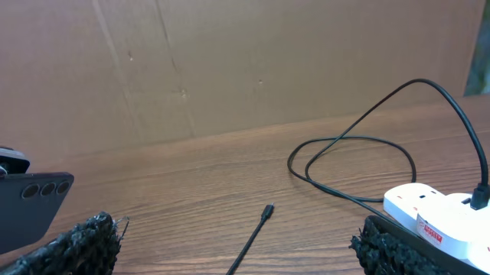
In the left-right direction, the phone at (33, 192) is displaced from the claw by 7.2 inches to the left.
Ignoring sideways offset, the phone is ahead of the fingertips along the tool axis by 4.0 inches.
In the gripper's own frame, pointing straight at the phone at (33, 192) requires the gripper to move down.
